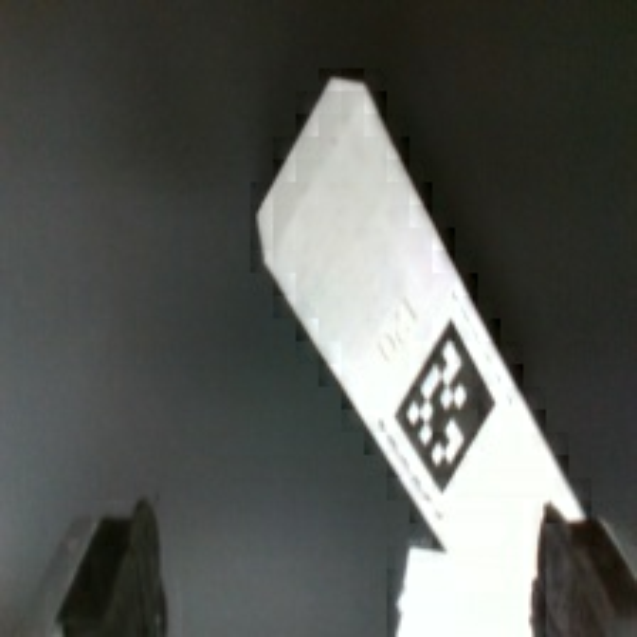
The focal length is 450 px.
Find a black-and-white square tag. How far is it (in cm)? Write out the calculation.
Pixel: (447, 402)
Endpoints: (414, 387), (480, 426)
Apparent span = sqrt((480 - 414)^2 + (426 - 387)^2) = 77 px
True span: about 2.0 cm
Depth = focal length * true span / apparent span = 450 * 2.0 / 77 = 11.7 cm
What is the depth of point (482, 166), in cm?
14.0
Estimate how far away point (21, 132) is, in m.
0.112
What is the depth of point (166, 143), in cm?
11.9
